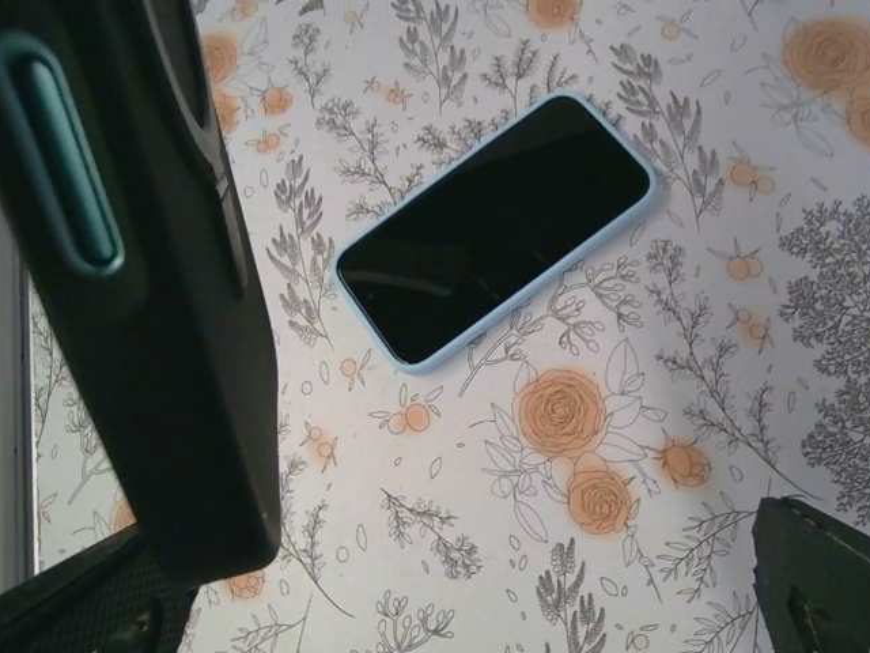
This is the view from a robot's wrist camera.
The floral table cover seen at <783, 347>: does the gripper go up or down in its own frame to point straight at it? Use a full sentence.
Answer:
For pointing at the floral table cover seen at <783, 347>, the required vertical shift in the gripper's own frame is down.
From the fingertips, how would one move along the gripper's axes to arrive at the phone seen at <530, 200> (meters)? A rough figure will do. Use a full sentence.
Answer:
Relative to the gripper's fingertips, the phone seen at <530, 200> is positioned 0.02 m to the right, 0.01 m up and 0.20 m forward.
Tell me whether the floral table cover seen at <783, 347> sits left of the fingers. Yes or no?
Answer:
No.
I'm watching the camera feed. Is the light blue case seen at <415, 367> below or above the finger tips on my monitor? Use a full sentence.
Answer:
The light blue case seen at <415, 367> appears above the finger tips in the frame.
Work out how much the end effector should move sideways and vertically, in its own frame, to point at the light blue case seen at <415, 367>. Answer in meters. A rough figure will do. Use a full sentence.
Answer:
Aligning the claw with the light blue case seen at <415, 367> in the gripper's frame takes 0.03 m to the left and 0.06 m down.
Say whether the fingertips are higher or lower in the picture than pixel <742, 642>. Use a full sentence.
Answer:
The fingertips are higher in the picture.
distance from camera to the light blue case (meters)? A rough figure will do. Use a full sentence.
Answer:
The camera sees the light blue case at a depth of 0.27 m.
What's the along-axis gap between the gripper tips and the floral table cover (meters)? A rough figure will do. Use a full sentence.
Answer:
Along where the gripper points, the separation between its tips and the floral table cover is 0.16 m.
